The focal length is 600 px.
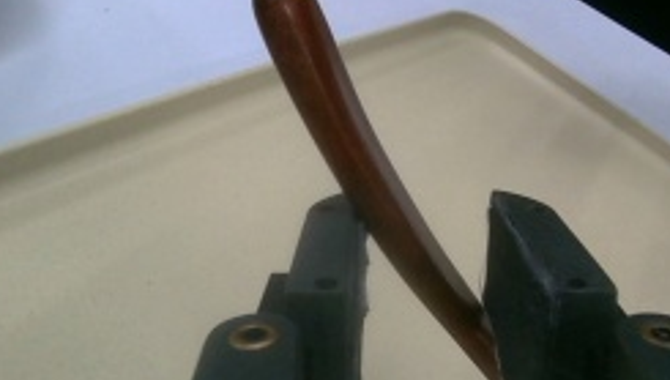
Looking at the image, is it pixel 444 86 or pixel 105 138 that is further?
pixel 444 86

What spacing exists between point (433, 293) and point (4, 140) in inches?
6.38

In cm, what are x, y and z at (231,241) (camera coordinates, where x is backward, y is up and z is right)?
(-19.4, -1.7, -3.3)

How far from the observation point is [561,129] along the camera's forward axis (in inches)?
13.39

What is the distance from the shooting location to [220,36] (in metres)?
0.287

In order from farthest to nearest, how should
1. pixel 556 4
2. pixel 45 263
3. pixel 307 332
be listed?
pixel 556 4 > pixel 45 263 > pixel 307 332

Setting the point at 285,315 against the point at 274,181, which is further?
the point at 274,181

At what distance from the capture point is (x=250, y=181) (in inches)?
8.56

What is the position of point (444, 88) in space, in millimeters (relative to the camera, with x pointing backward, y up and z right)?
(-324, 55, 60)

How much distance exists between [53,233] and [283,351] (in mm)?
131

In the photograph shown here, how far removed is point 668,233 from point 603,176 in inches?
1.77

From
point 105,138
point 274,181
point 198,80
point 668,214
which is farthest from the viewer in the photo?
point 668,214

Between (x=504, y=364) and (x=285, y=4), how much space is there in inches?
2.49

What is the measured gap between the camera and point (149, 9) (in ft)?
0.926

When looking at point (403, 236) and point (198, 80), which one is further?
point (198, 80)

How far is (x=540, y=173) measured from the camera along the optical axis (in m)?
0.296

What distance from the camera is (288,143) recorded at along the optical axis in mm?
241

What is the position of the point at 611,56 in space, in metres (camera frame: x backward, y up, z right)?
(-0.476, 0.110, 0.227)

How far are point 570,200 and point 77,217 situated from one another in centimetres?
22.0

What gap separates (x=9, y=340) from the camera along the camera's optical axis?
14.8 centimetres

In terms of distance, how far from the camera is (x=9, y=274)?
6.31 inches

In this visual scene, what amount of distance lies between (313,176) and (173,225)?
0.202 ft

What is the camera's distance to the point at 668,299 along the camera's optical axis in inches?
10.07
